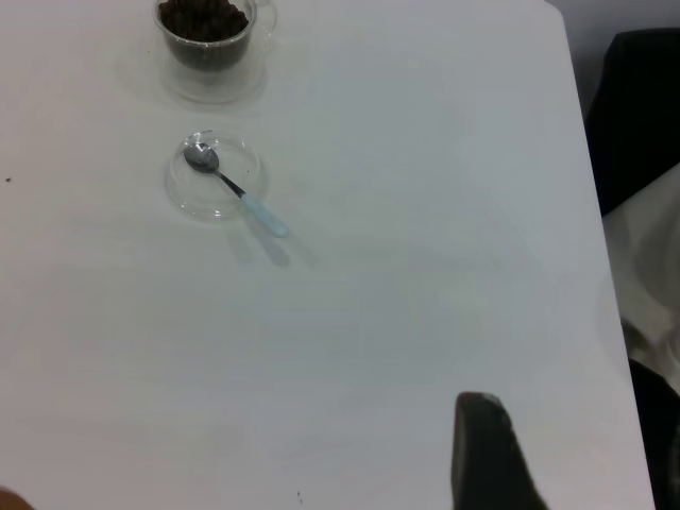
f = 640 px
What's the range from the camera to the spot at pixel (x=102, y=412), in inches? 17.7 in
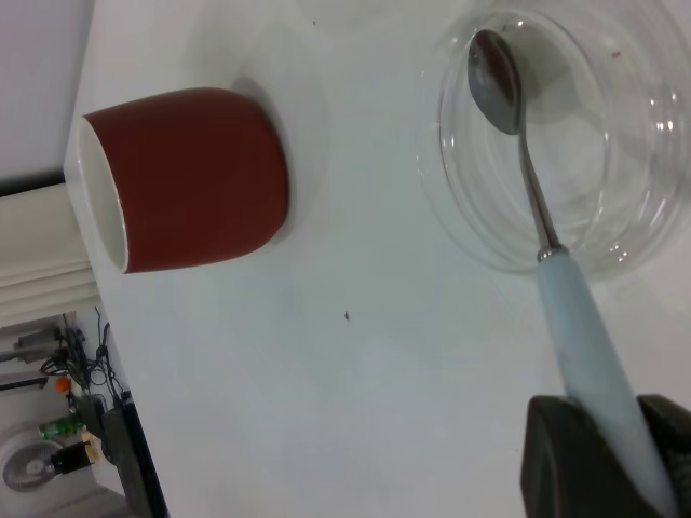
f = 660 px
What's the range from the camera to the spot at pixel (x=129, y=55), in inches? 20.8 in
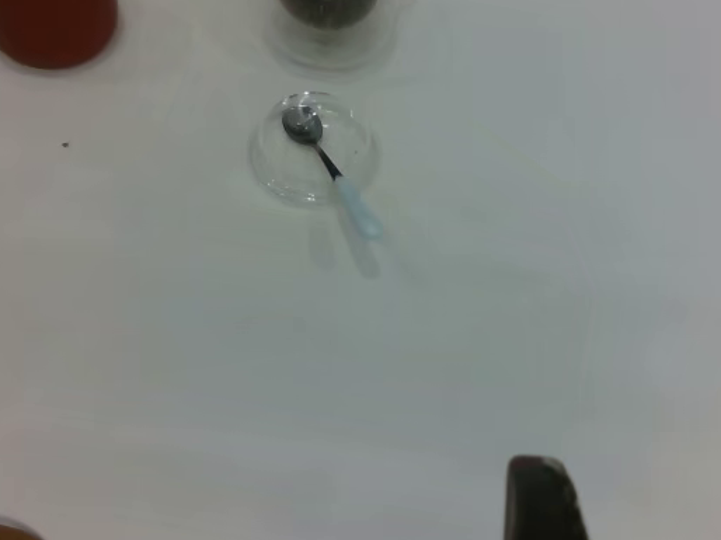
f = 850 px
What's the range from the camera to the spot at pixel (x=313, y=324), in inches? 20.2 in
